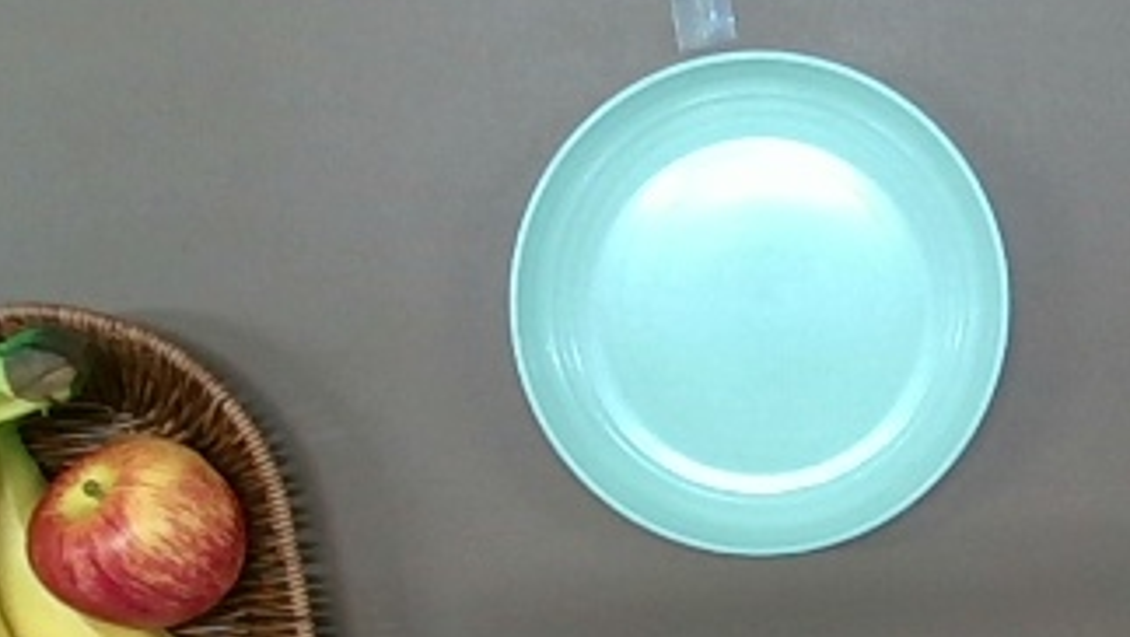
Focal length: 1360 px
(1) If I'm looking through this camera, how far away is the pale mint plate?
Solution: 55 cm
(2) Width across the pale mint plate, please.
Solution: 20 cm
